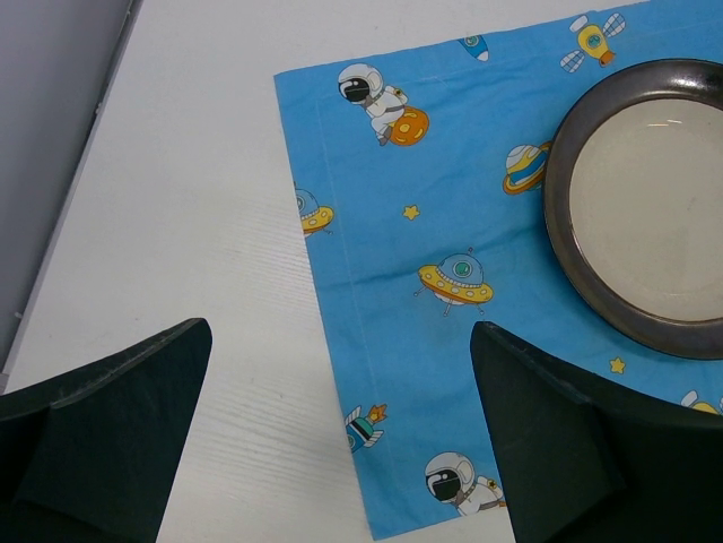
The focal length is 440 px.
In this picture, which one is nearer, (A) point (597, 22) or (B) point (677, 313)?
(B) point (677, 313)

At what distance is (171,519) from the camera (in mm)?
314

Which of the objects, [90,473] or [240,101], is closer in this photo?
[90,473]

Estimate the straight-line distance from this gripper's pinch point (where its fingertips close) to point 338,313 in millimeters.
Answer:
181

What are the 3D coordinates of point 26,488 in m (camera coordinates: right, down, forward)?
(-0.051, 0.032, 0.068)

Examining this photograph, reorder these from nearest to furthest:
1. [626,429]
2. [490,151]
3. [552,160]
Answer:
[626,429] → [552,160] → [490,151]

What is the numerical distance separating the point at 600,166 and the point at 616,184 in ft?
0.061

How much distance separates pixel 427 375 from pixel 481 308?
6.4cm

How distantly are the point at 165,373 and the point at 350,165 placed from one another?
260 millimetres

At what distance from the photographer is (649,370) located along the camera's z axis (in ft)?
1.069

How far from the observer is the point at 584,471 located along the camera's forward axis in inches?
2.99

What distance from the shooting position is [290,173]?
1.132 ft

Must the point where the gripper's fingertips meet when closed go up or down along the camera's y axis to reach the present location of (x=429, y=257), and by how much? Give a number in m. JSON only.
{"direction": "up", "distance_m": 0.033}

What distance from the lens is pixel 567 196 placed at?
12.80 inches

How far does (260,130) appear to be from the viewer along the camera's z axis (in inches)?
13.76

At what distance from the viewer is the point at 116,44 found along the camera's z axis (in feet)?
1.295

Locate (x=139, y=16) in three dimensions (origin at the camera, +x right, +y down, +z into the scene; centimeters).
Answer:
(-17.9, -21.8, 36.2)

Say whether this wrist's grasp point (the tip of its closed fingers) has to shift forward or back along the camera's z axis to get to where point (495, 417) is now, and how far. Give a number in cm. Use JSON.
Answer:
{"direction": "back", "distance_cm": 2.6}

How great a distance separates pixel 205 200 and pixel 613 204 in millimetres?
317

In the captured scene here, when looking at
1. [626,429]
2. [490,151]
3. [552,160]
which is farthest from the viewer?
[490,151]

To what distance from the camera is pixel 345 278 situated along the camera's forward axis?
1.095 feet

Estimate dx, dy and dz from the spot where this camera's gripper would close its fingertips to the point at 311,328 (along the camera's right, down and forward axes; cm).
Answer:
(-2.7, 2.0, 18.0)

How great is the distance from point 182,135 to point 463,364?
28.2 cm

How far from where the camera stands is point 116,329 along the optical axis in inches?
13.01

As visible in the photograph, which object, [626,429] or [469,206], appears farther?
[469,206]

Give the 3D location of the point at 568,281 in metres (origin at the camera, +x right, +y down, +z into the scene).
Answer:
(0.162, 0.002, 0.333)
